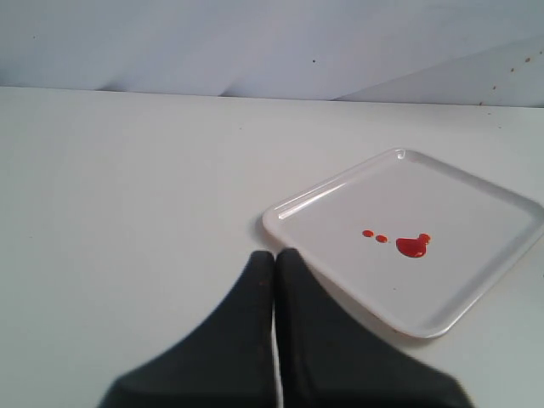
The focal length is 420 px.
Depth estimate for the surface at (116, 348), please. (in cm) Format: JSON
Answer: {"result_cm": 30.7}
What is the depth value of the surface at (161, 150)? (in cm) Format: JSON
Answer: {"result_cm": 55.9}
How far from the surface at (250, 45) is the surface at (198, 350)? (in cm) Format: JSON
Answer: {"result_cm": 64.1}
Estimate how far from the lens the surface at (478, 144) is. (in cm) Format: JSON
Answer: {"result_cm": 58.6}
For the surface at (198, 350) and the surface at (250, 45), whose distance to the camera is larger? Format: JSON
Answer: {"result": "surface at (250, 45)"}
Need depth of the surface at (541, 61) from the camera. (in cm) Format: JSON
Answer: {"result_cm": 65.0}
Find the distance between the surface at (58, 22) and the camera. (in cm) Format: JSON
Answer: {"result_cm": 65.8}
